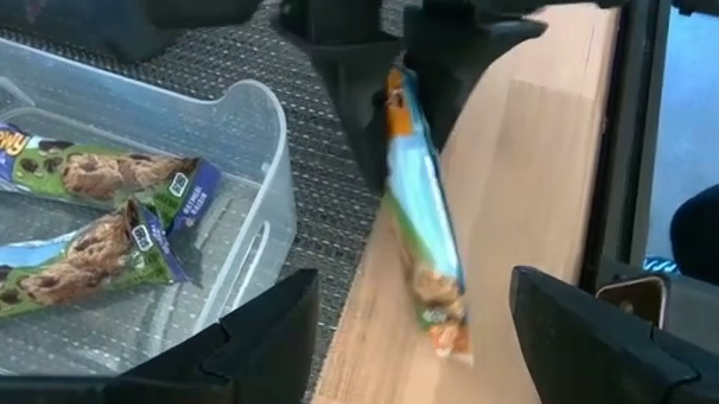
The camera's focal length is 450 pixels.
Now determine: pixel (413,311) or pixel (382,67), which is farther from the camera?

pixel (413,311)

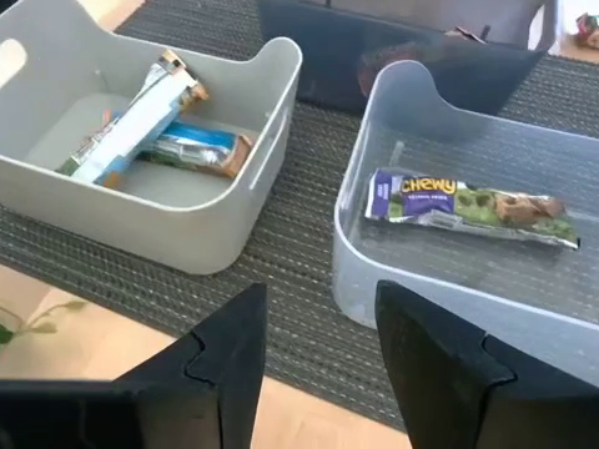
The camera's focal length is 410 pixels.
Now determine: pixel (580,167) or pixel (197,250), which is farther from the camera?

pixel (580,167)

